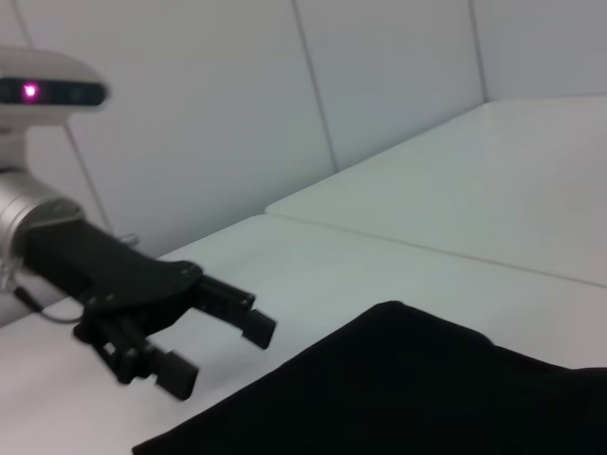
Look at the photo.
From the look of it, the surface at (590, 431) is 32 cm from the camera.
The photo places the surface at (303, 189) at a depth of 101 cm.
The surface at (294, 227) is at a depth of 81 cm.
